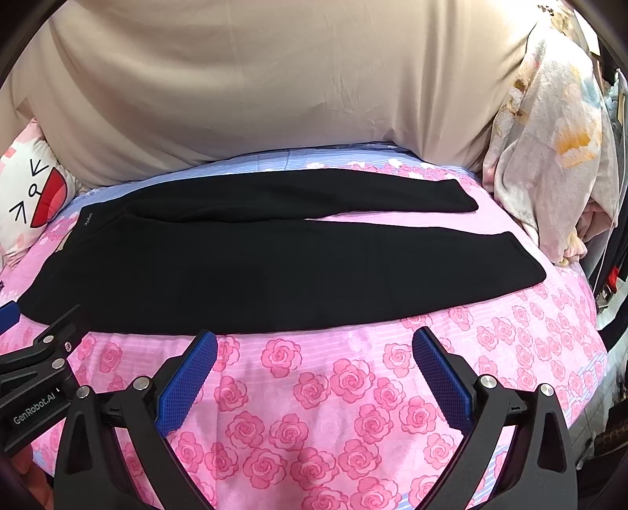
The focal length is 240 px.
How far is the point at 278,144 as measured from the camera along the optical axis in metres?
0.510

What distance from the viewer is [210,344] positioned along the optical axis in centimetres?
10.5

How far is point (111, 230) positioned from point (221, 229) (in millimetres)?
208

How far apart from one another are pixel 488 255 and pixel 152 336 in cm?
43.7

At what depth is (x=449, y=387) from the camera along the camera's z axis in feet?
0.237

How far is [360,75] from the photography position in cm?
37.6

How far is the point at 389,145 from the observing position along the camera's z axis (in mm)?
580

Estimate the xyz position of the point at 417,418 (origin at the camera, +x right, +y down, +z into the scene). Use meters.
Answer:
(0.083, 0.126, 0.158)

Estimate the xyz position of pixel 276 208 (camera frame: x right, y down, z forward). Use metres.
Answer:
(-0.052, -0.073, 0.313)

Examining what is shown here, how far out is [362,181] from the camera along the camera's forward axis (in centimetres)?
42.2

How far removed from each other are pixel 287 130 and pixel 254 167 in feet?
0.368

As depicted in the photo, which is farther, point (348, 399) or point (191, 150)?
point (191, 150)

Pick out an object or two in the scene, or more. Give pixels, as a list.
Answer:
- floral blanket [550, 157]

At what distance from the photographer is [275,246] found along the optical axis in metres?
0.287

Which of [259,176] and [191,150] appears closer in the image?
[259,176]

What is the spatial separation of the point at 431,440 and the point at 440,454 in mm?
16

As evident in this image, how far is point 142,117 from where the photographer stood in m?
0.352
